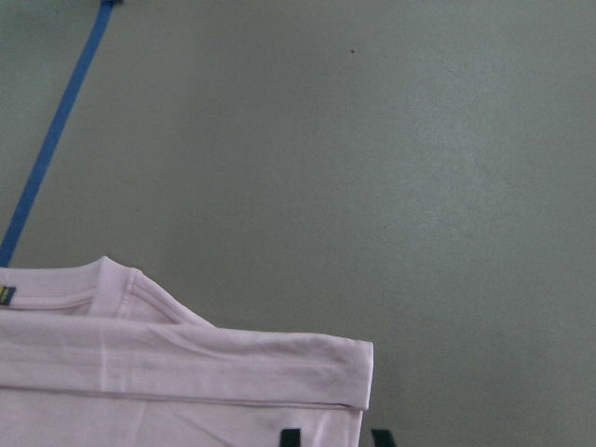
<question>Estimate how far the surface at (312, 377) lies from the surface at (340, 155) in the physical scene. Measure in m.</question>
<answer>0.132 m</answer>
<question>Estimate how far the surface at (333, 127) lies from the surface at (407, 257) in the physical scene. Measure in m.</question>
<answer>0.096 m</answer>
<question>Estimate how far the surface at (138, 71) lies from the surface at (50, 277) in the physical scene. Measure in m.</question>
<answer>0.149 m</answer>
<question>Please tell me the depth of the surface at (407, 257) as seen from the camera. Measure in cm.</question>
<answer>Roughly 24.6 cm.</answer>
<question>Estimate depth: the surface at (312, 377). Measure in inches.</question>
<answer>That's 8.9 in.</answer>
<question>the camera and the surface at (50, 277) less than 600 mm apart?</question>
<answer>yep</answer>
